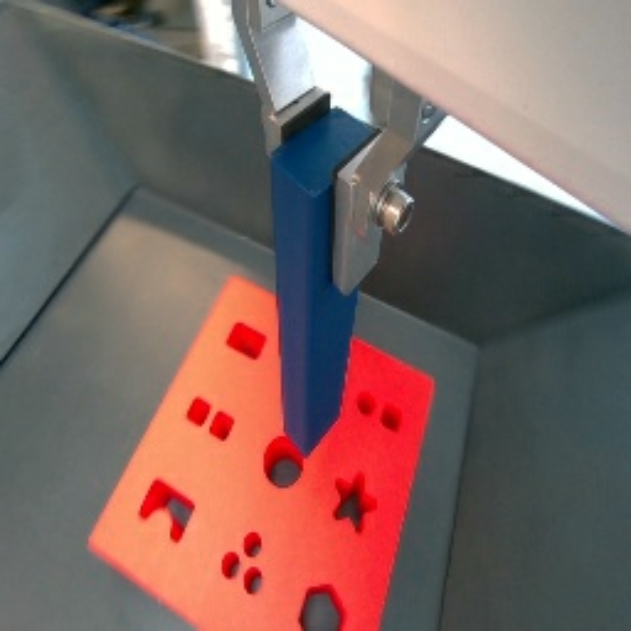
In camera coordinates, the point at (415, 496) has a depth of 379 mm.
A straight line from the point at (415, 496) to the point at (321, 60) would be 384 mm long.
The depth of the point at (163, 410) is 356 mm.
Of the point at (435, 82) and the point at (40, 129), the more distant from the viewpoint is the point at (40, 129).
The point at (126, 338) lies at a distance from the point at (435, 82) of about 441 mm.
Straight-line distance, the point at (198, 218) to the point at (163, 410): 235 mm.
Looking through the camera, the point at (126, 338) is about 442 mm away.
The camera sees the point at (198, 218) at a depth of 522 mm.
